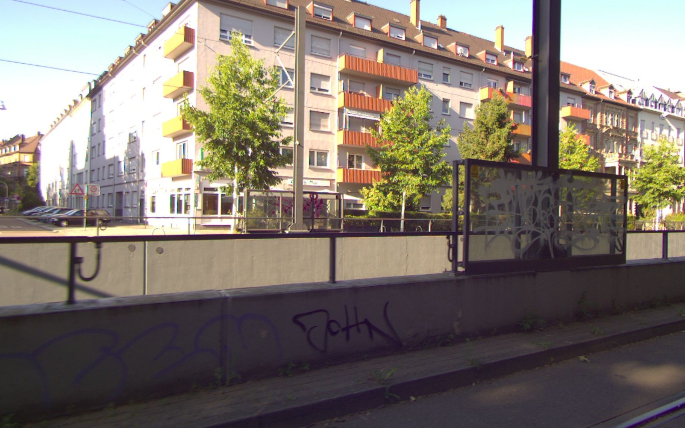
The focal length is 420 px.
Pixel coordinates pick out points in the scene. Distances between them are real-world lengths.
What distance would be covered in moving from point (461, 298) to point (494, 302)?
43 centimetres

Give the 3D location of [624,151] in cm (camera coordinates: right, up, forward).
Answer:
(3730, 796, 5550)

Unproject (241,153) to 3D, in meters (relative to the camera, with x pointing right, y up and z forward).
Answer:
(-4.86, 2.82, 20.27)

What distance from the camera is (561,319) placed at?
5.22 m

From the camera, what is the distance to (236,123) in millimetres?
19886

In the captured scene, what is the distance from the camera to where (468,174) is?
1347 inches

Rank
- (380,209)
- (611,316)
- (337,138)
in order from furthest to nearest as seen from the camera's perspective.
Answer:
(337,138) → (380,209) → (611,316)

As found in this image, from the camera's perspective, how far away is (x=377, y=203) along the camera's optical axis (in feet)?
99.4

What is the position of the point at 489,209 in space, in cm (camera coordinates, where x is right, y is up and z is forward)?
(157, 4, 451)

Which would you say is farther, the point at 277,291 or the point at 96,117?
the point at 96,117

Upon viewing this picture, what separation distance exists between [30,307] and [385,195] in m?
19.8

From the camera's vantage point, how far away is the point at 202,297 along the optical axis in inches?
421

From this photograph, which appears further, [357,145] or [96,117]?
[96,117]

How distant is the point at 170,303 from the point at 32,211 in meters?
72.6

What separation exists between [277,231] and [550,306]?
8.08 m

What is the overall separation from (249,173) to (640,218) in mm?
46675

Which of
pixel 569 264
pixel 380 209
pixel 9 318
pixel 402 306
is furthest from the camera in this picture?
pixel 380 209

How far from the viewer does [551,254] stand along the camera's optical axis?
509 cm

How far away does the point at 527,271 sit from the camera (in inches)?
196

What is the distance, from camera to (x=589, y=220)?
5.38 m

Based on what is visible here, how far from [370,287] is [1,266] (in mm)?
9170

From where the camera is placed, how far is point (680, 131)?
63.1 meters
